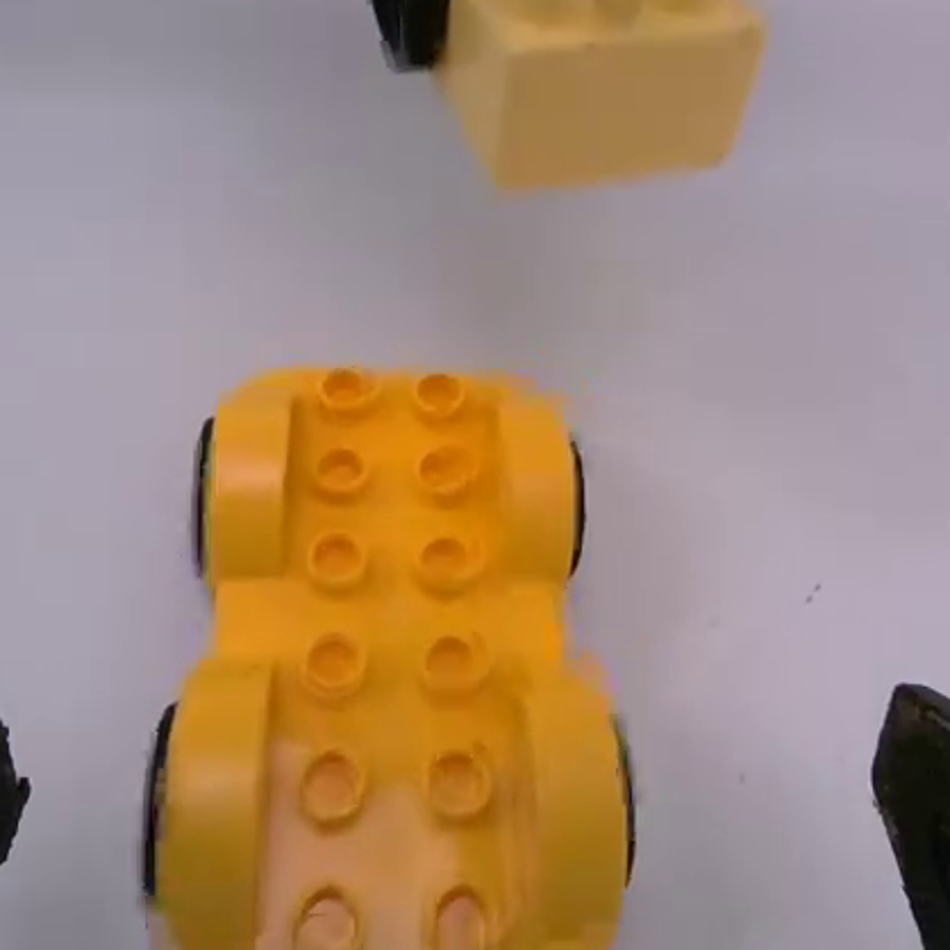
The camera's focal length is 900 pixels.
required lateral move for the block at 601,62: right
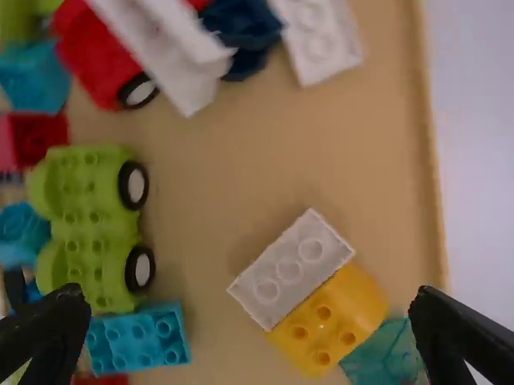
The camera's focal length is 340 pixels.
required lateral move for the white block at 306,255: right
